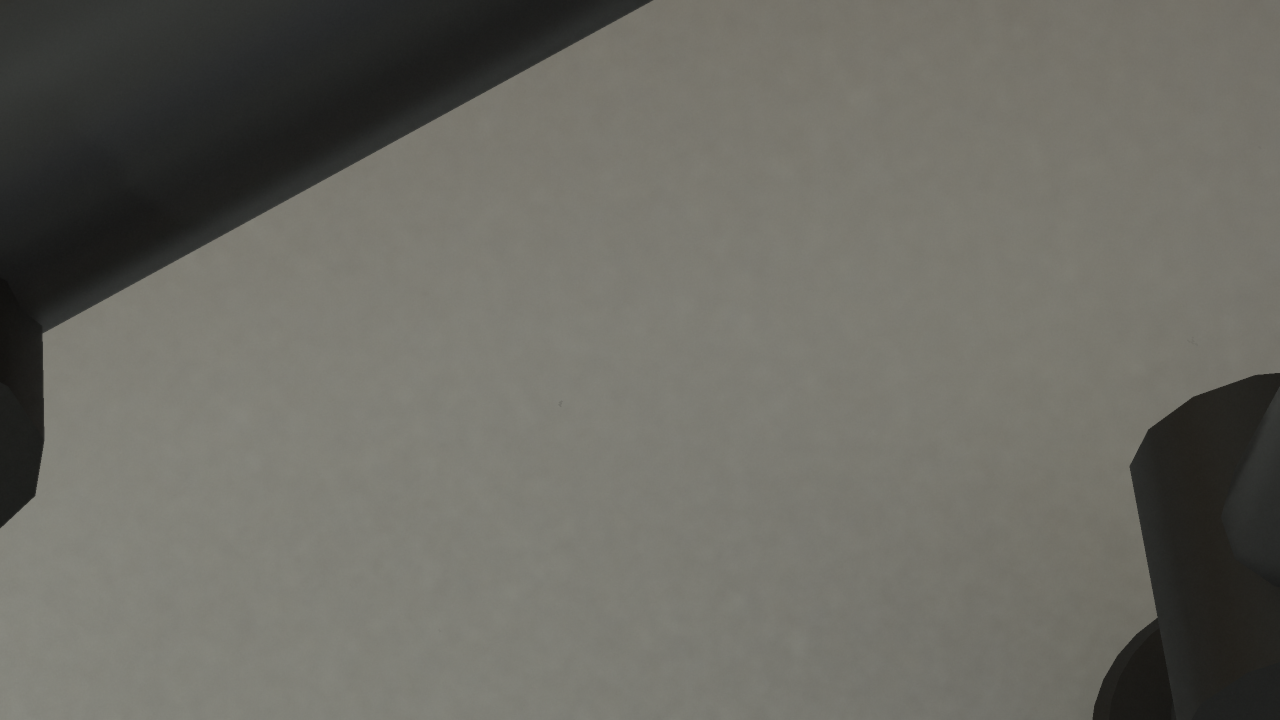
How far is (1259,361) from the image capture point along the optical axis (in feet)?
3.85

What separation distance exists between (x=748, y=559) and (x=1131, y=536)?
99mm

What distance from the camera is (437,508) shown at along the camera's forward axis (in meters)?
1.15

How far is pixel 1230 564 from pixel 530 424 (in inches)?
9.67

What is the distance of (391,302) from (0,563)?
0.419 ft

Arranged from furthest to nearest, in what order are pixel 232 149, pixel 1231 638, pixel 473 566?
pixel 473 566 > pixel 1231 638 > pixel 232 149

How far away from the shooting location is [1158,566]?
1009 millimetres

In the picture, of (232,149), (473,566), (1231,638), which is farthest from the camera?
(473,566)

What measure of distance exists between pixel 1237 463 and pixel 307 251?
310 mm

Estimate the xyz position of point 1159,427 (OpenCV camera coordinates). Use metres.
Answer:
(0.119, 0.015, 1.017)

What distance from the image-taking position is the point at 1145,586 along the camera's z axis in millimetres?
1134

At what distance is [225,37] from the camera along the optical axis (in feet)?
2.15

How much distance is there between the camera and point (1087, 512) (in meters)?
1.15

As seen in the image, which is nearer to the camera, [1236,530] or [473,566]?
[1236,530]

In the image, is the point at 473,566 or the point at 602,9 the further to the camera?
the point at 473,566

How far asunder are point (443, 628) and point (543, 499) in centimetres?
4.6

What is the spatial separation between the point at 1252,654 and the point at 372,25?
0.38m

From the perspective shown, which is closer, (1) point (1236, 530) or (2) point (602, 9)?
(2) point (602, 9)

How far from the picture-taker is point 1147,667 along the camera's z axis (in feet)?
3.54

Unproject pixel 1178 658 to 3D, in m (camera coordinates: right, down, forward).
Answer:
(0.121, 0.067, 0.993)

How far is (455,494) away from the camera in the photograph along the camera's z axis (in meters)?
1.16

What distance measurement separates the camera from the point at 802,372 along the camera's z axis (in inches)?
46.27

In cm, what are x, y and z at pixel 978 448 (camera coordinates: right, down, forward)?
(8.8, 2.3, 116.0)
